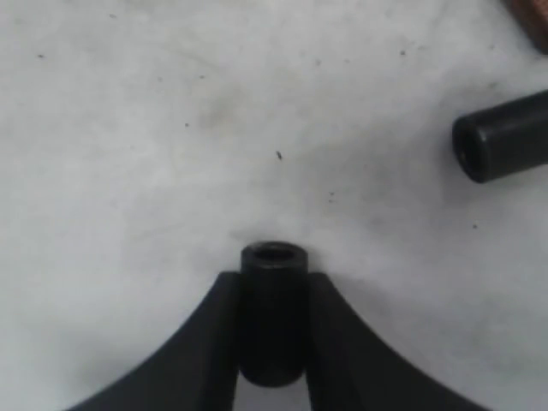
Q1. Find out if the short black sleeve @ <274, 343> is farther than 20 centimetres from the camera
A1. Nope.

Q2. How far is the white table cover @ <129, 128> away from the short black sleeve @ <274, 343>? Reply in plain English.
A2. A string stretched from the white table cover @ <129, 128> to the short black sleeve @ <274, 343> would measure 6.6 centimetres.

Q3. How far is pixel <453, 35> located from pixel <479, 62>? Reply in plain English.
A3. In the real scene, pixel <453, 35> and pixel <479, 62> are separated by 1.0 centimetres, point to point.

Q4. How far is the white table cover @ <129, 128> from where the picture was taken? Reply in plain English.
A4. The white table cover @ <129, 128> lies at roughly 11.2 centimetres from the camera.

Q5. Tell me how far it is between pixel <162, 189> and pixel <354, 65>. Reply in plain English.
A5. The distance separating pixel <162, 189> and pixel <354, 65> is roughly 6.1 centimetres.

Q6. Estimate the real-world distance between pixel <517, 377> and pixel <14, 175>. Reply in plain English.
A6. As the crow flies, pixel <517, 377> to pixel <14, 175> is 15.6 centimetres.

